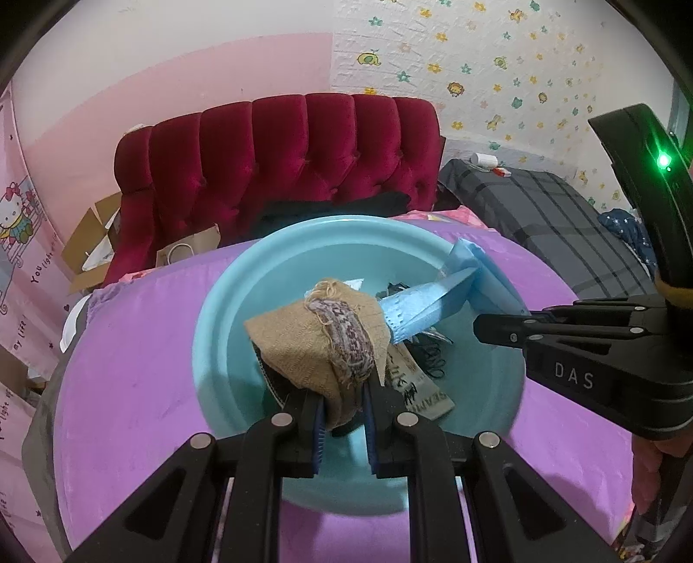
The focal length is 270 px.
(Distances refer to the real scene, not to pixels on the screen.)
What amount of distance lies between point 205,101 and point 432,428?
42.05 inches

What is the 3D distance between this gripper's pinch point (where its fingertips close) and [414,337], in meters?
0.158

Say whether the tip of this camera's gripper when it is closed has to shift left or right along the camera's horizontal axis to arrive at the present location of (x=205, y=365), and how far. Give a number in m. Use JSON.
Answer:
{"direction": "left", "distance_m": 0.097}

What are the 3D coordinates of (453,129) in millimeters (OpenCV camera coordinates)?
(534, -809, 998)

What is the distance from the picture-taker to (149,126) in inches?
24.01

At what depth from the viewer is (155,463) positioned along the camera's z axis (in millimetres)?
180

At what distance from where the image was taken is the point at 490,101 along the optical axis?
887mm

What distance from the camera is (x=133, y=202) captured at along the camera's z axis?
2.166 ft

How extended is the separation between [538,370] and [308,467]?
9.2 cm

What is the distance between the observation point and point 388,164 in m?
0.884

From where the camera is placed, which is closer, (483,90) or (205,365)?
(205,365)

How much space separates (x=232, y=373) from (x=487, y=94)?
1.472m

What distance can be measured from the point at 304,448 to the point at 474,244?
0.154 m

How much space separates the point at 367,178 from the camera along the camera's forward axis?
906 millimetres

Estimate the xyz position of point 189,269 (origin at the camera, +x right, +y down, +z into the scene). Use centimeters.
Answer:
(-21.6, -4.3, 33.6)

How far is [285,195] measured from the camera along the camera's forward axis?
0.860 meters

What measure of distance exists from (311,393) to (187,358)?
236 millimetres

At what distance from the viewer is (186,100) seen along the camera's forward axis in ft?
2.041

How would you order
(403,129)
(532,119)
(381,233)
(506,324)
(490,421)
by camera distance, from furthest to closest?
1. (532,119)
2. (403,129)
3. (381,233)
4. (490,421)
5. (506,324)

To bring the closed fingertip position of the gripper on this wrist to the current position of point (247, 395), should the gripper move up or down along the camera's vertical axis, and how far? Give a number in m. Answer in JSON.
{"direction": "down", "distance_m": 0.043}

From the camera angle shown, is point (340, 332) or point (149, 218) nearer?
point (340, 332)

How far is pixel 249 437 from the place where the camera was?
6.5cm

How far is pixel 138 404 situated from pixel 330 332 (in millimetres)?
267

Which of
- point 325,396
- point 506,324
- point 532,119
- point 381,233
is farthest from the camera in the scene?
point 532,119

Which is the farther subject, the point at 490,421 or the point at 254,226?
the point at 254,226

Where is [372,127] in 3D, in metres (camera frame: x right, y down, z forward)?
(0.110, -0.608, 0.802)

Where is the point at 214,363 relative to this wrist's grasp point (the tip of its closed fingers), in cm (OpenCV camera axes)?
(-9.4, 1.3, 4.7)
